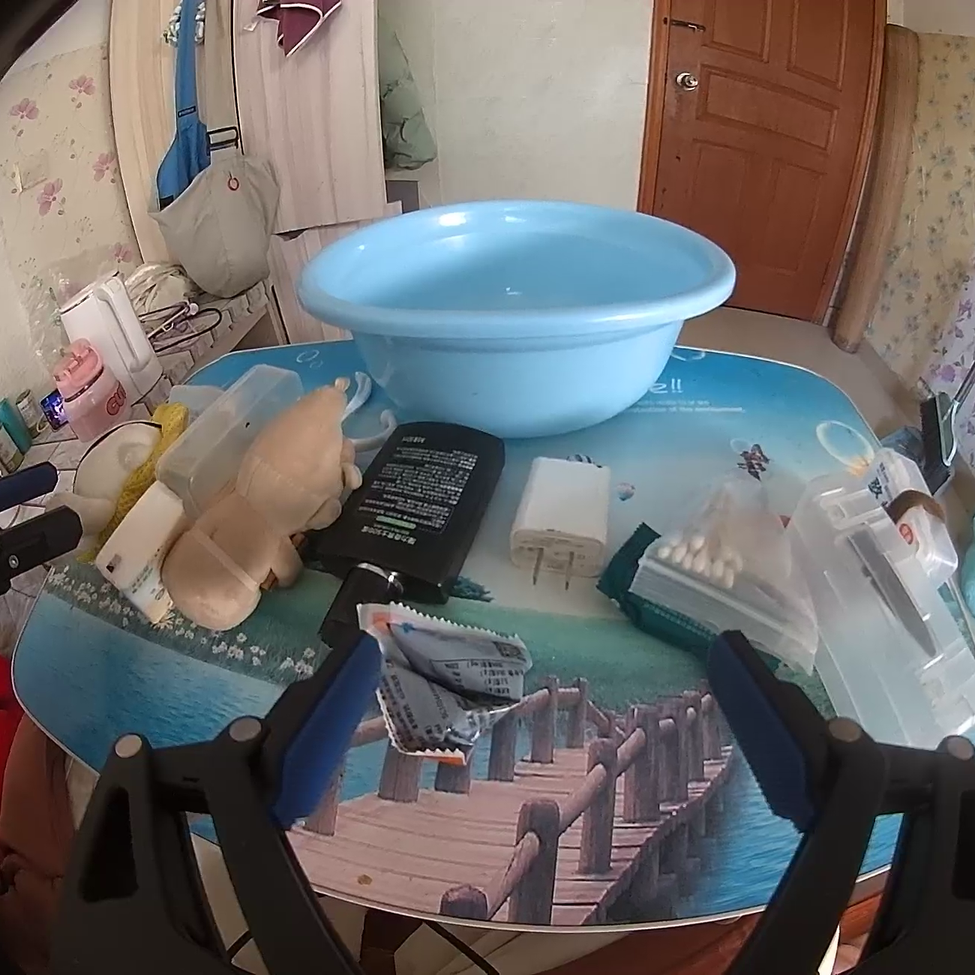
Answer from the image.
[INFO] the charger at [562, 514]_width: 3.6 centimetres
[INFO] blue basin position in the image: [517, 316]
[INFO] crumpled sachet position in the image: [449, 676]
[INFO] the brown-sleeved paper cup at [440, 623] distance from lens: no brown-sleeved paper cup visible
